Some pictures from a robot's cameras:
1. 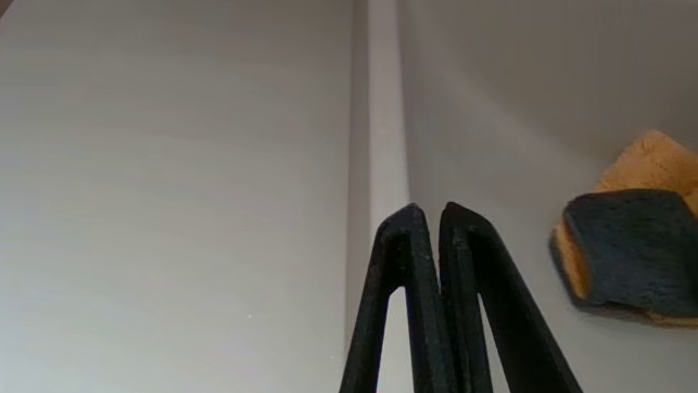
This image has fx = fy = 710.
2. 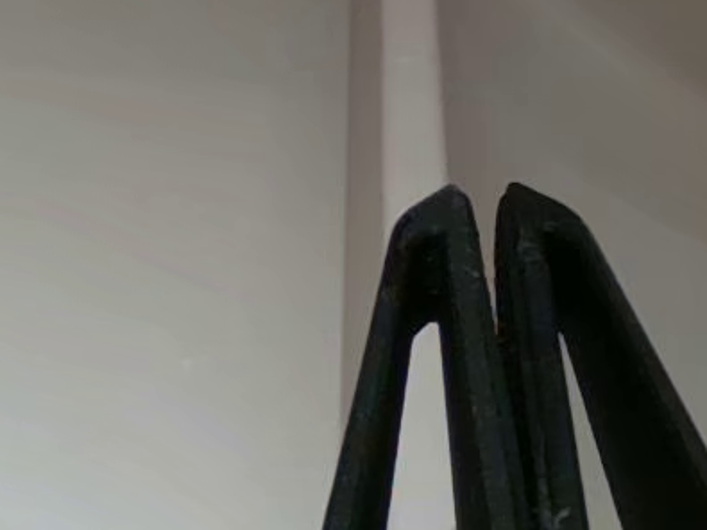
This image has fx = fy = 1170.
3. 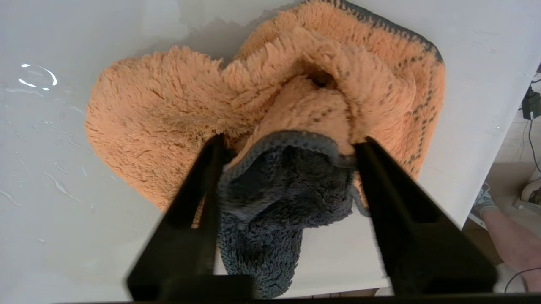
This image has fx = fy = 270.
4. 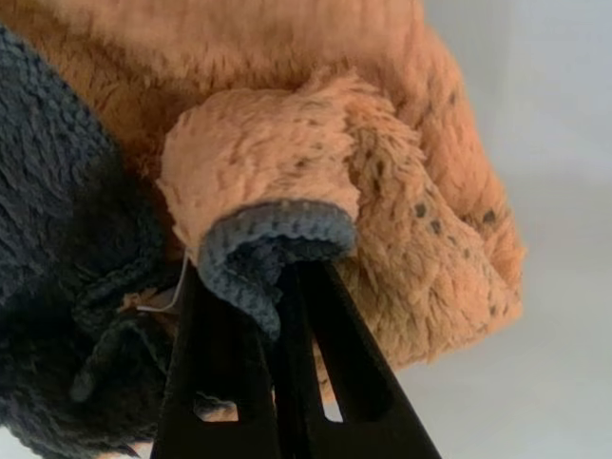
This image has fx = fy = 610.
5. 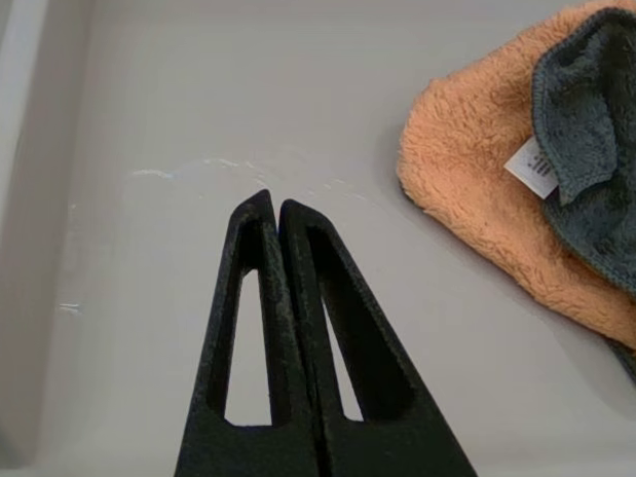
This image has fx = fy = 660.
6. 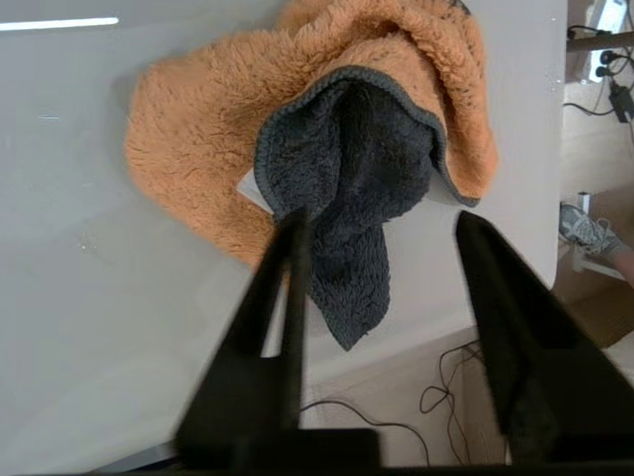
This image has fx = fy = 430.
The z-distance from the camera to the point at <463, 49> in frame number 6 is 16.5 cm.
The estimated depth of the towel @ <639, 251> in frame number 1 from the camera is 35.8 cm.
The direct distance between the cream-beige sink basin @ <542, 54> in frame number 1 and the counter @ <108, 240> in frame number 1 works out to 28.2 cm.
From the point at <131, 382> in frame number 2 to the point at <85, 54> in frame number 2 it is 14.0 cm.
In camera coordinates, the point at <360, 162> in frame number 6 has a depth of 17.1 cm.
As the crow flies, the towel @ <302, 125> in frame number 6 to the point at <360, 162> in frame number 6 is 3.4 cm.
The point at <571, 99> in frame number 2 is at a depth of 45.0 cm.
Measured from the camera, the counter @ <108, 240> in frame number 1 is 32.7 cm away.
